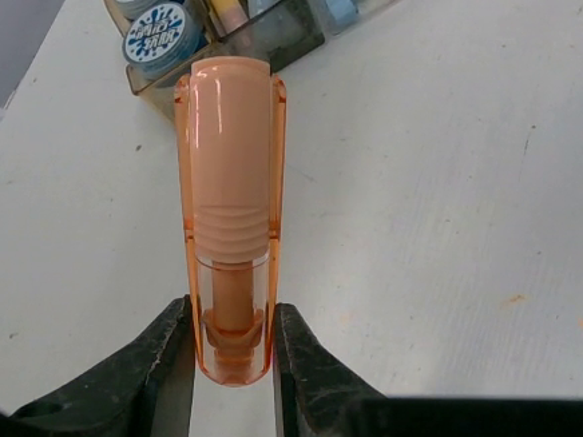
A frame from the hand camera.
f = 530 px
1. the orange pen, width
About 1.0 inches
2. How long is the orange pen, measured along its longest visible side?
About 3.4 inches
